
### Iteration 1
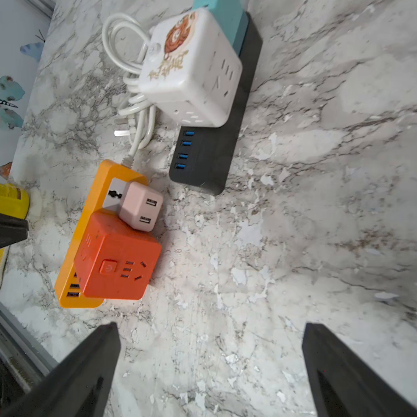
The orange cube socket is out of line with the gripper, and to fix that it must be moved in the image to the right.

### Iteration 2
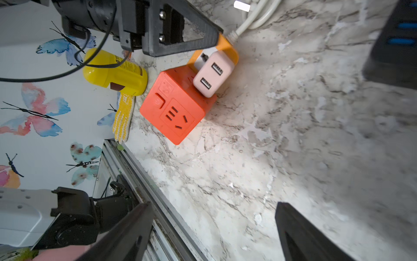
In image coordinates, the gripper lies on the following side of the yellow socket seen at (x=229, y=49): left.
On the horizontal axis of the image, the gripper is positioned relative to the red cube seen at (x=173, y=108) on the right.
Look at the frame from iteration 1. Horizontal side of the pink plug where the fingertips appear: right
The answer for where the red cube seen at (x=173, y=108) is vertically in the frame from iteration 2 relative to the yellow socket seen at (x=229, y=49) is down.
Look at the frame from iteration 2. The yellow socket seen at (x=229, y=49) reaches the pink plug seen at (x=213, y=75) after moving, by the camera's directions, 1.9 centimeters to the left, 3.8 centimeters down and 2.4 centimeters back.
